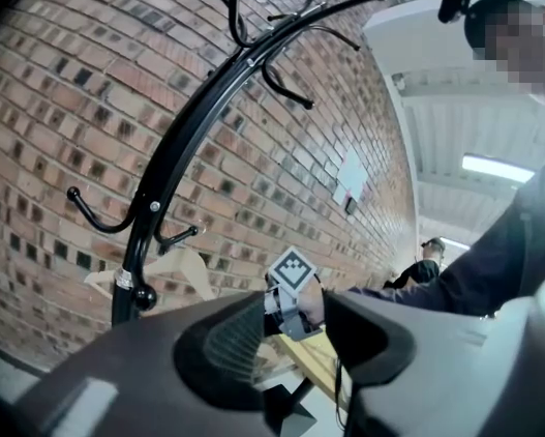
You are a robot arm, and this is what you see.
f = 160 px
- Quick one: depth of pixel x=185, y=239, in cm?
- About 42.8 centimetres.
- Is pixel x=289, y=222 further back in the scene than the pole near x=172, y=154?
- Yep.
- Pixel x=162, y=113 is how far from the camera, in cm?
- About 30.8 centimetres.
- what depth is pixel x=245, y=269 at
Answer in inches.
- About 22.3 inches.
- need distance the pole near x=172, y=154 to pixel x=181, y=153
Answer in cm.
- About 1.2 centimetres.
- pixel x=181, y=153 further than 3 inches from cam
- Yep.
